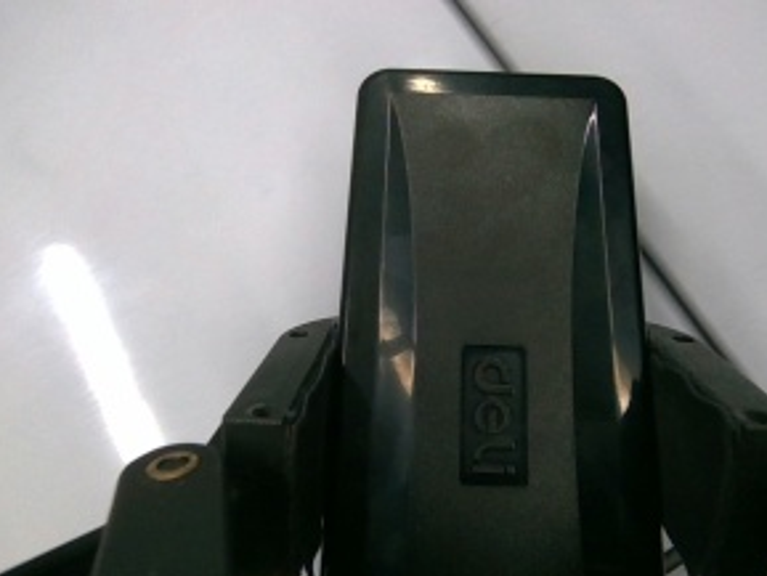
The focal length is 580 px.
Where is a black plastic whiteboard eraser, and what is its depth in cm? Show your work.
Position in the image: (487, 349)
Opposite edges: (343, 353), (643, 353)
Size in the image = 643 - 343 = 300 px
Physical size ≈ 4.2 cm
Depth = focal length * physical size / size in the image = 580 * 4.2 / 300 = 8.1 cm
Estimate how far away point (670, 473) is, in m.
0.07
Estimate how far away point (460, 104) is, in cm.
9.1
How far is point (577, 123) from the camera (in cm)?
9.0
